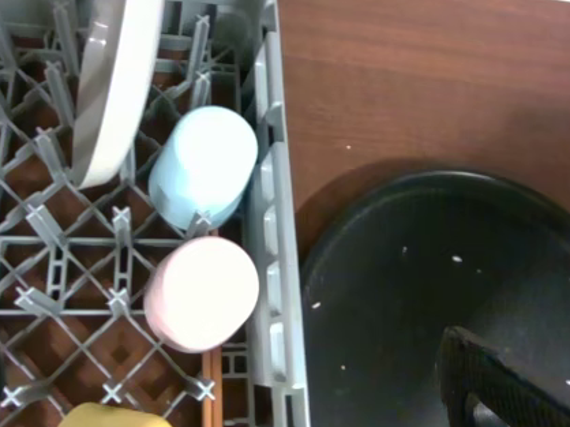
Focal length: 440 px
Question: Whether the pink cup at pixel (202, 292) is to the gripper's right. (Y/N)
Answer: N

Question: how far do I still have to push forward to be even with the pink cup at pixel (202, 292)
Use a full sentence.
Answer: The remaining forward travel before the fingers are even with the pink cup at pixel (202, 292) is 135 mm.

